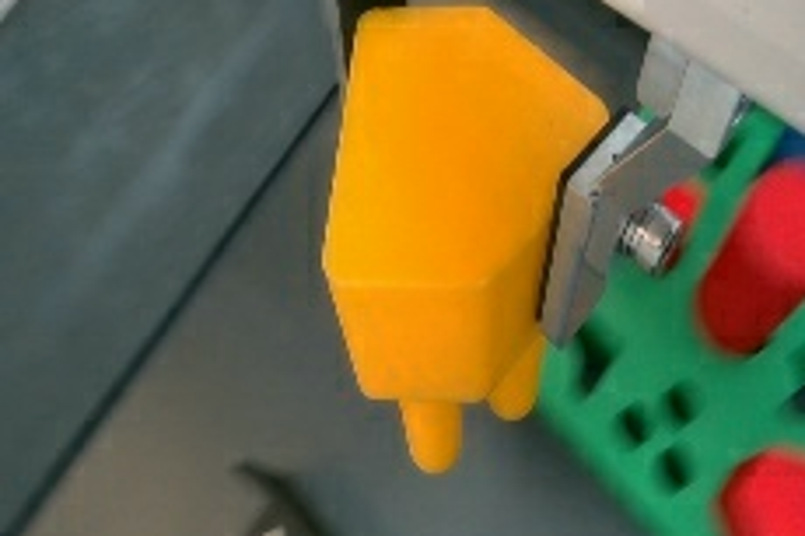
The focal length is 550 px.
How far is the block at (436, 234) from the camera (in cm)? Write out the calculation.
Real span: about 4.5 cm
Opposite edges: (330, 207), (540, 262)
Span in pixels = sqrt((540 - 330)^2 + (262 - 207)^2) = 217 px
Depth = focal length * real span / span in pixels = 550 * 4.5 / 217 = 11.4 cm
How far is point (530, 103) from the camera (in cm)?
12.0
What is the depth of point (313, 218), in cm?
50.4
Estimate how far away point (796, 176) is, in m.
0.280
